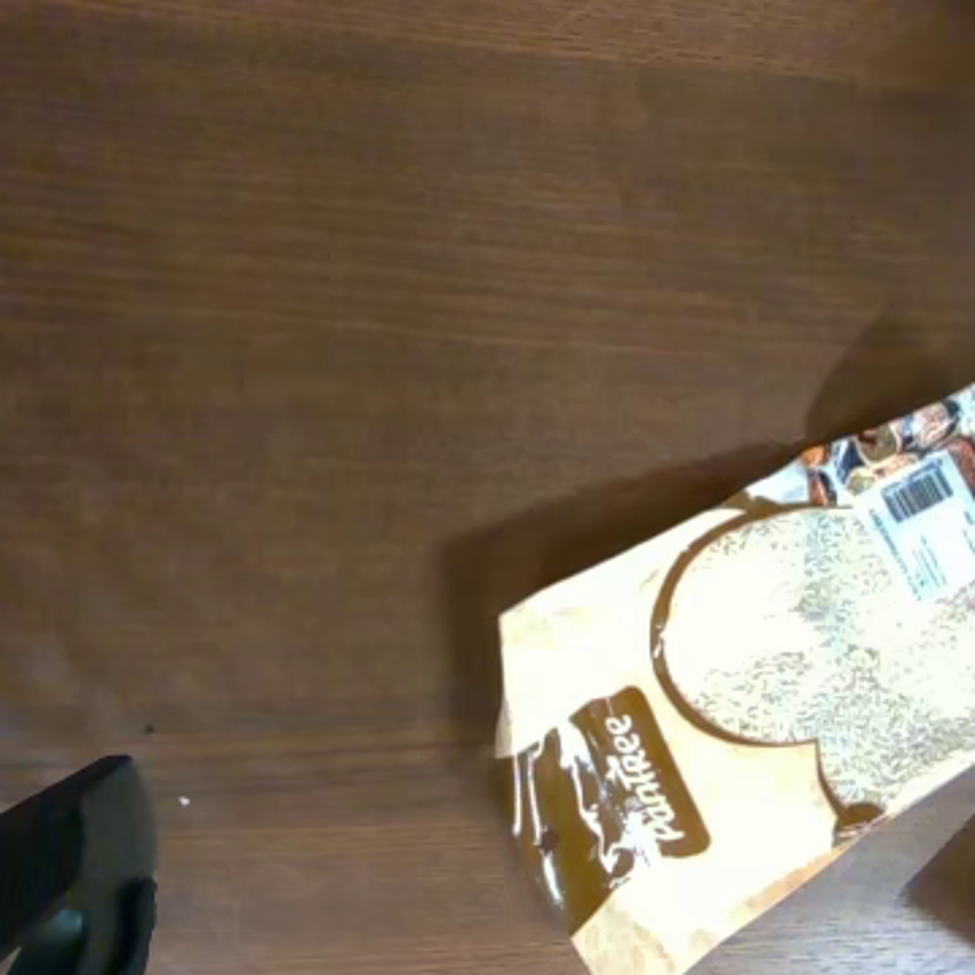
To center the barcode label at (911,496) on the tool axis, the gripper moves 12 cm right and 8 cm down.
